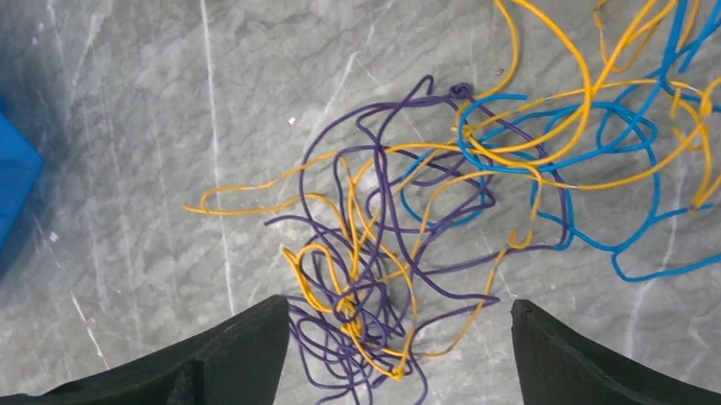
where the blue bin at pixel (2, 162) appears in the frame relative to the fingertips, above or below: above
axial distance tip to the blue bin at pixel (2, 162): 11.8cm
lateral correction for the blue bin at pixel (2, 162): left
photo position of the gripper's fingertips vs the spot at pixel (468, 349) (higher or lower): higher
